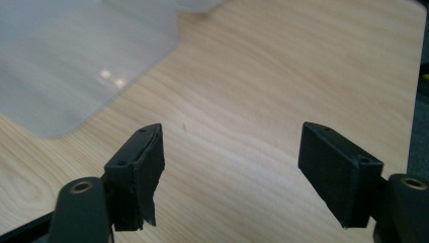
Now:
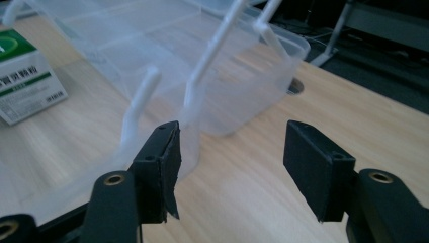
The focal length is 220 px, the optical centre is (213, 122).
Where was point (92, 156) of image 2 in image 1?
[58, 47]
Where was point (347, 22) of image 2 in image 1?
out of view
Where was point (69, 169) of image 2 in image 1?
[33, 61]
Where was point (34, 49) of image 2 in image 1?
out of view
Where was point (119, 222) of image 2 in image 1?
on the gripper
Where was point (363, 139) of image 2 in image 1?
[332, 12]
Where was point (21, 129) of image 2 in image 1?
out of view
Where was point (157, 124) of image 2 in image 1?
[125, 13]
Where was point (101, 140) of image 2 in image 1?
[63, 31]
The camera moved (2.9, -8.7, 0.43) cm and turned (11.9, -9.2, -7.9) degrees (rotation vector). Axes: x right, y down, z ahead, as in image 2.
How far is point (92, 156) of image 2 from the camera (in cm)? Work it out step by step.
Same point in image 1: (58, 47)
Lens distortion: small
With the camera's turn undone = (58, 47) rotated by (-11.9, 9.2, 7.9) degrees = (119, 84)
Shift in y = 84 - 156 = -72 px
Pixels from centre = 84 - 122 = -38 px
Depth = (focal length * move down - pixels from centre * move ahead) / shift = (220 * (-8.7) - (-38) * 0.43) / (-72) = (-1914 - (-16.34)) / (-72) = -1897.66 / (-72) = 26.4 cm
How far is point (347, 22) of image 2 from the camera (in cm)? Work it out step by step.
Same point in image 1: out of view, so can't triangulate
Depth ~ 143.9 cm
